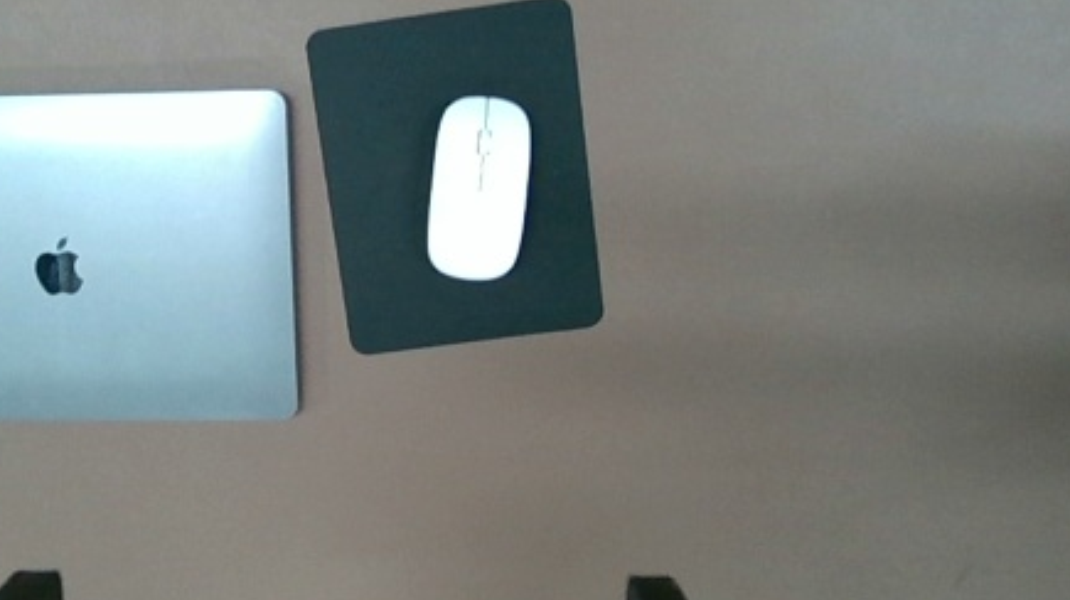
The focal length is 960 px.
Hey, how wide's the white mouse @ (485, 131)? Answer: 5.6 centimeters
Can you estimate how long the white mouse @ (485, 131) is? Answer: 11.1 centimeters
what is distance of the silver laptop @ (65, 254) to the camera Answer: 60.9 centimeters
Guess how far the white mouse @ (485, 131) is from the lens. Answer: 57.1 centimeters
